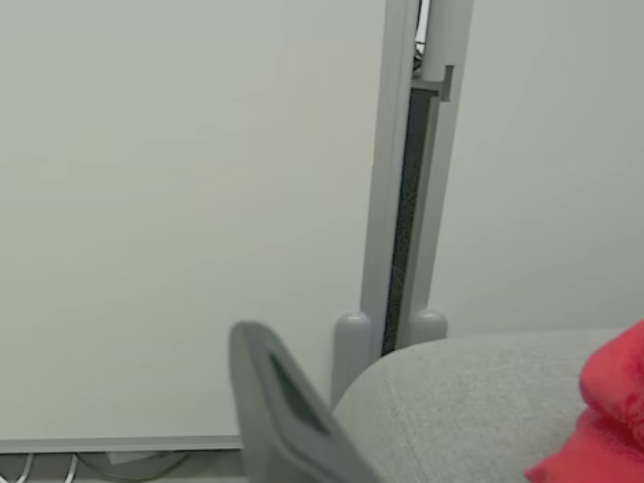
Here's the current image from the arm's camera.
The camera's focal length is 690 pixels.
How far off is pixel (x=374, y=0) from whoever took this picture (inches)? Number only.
27.7
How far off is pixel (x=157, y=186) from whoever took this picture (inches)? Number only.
28.1
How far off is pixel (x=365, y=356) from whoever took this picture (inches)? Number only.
32.8
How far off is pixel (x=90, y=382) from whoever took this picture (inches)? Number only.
30.6
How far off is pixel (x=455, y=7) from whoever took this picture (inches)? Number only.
28.6
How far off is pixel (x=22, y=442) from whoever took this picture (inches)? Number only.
30.8
